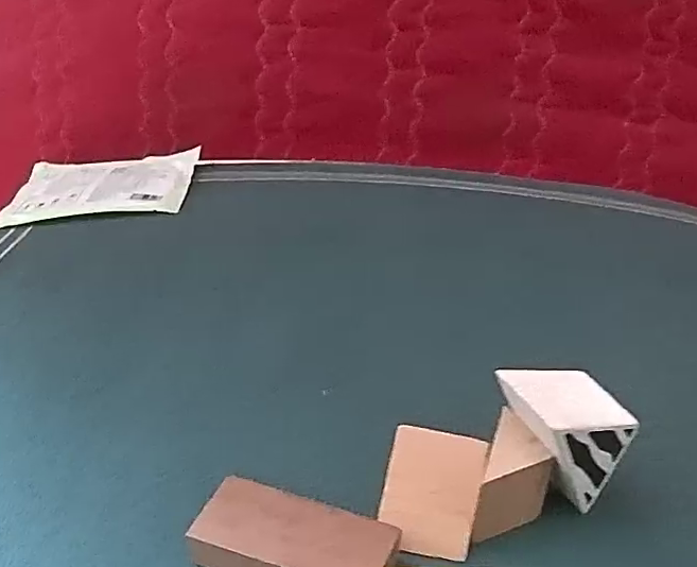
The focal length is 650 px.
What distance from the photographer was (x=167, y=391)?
263mm

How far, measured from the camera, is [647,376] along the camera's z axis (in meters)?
0.284

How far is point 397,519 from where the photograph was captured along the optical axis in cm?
19.3

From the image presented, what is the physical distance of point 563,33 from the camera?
1.587ft

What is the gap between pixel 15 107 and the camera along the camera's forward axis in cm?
52.1

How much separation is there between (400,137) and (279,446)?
34.6 cm

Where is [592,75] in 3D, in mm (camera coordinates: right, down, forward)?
(185, -179, 494)

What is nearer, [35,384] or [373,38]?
[35,384]

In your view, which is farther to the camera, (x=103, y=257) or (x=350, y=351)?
(x=103, y=257)

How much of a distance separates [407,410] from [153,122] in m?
0.381

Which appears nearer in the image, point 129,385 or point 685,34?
point 129,385

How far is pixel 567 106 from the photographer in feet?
1.659

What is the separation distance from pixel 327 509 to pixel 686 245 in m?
0.360

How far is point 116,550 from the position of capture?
191mm

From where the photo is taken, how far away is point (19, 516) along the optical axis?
0.663ft

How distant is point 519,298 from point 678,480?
0.139 meters

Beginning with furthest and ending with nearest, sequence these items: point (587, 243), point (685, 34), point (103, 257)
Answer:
point (685, 34) > point (587, 243) > point (103, 257)

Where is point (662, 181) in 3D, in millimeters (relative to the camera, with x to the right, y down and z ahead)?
(260, -101, 519)

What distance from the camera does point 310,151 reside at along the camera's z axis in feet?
1.750

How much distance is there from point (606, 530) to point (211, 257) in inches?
10.10

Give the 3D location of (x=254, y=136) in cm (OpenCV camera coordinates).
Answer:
(-7.8, -12.3, 53.0)

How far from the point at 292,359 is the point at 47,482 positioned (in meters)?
0.116

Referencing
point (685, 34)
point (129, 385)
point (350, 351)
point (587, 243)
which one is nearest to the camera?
point (129, 385)
